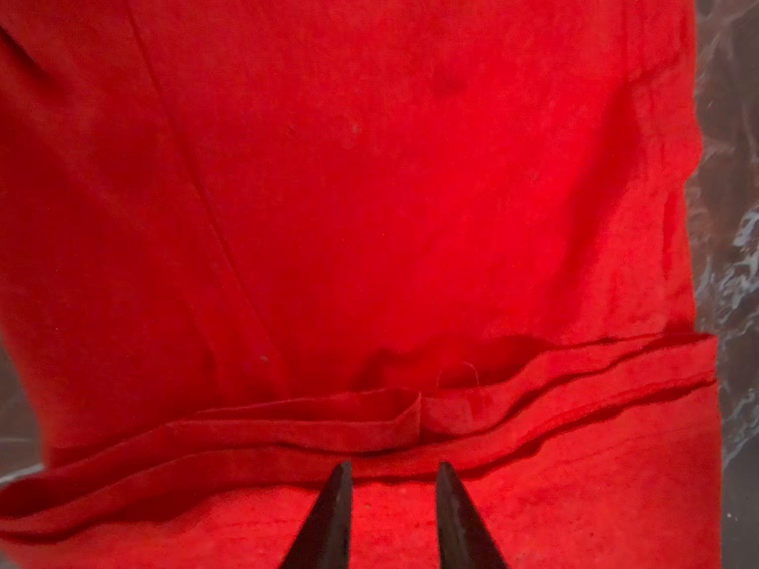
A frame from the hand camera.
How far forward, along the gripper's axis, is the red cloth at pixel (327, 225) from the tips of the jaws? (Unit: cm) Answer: 5.4
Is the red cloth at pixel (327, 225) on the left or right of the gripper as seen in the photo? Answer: left
